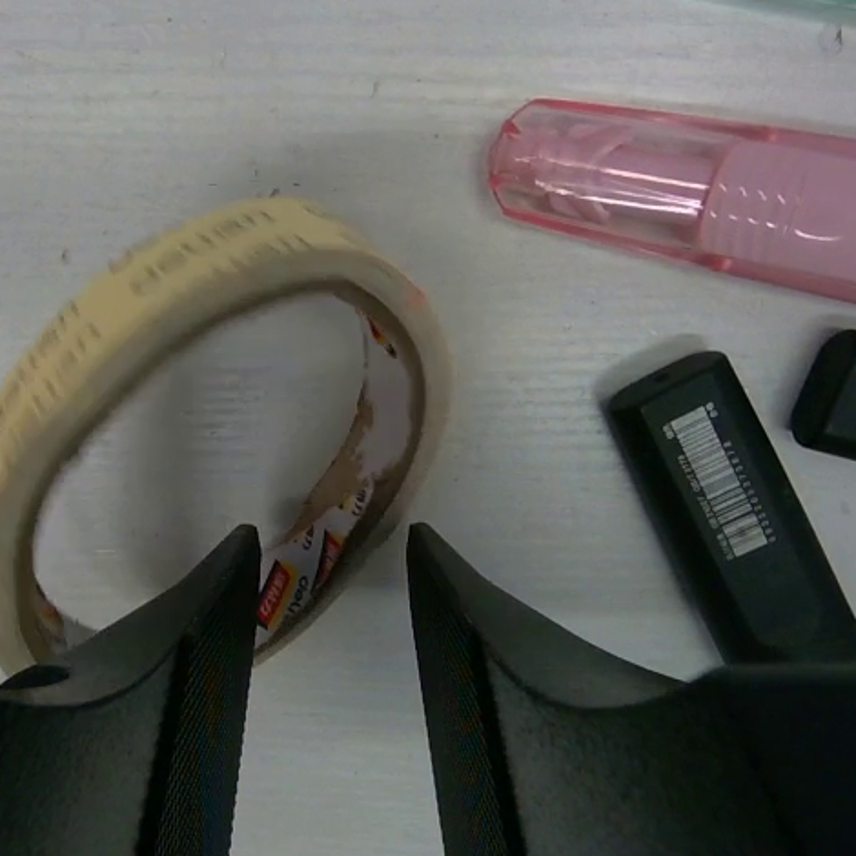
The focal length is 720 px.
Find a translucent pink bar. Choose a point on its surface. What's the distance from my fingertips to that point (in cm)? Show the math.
Where the fingertips would meet: at (333, 529), depth ≈ 14.9 cm
Translucent pink bar: at (789, 208), depth ≈ 11.9 cm
Ahead = object depth − fingertip depth = 11.9 − 14.9 = -3.0 cm
Right of the fingertips ≈ 7.7 cm
Down from the fingertips ≈ -5.7 cm
Distance = √(ahead² + right² + down²) = √((-3.0)² + 7.7² + (-5.7)²) = 10.0 cm
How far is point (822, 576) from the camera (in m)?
0.143
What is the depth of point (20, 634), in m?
0.136
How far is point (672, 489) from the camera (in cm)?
14.0
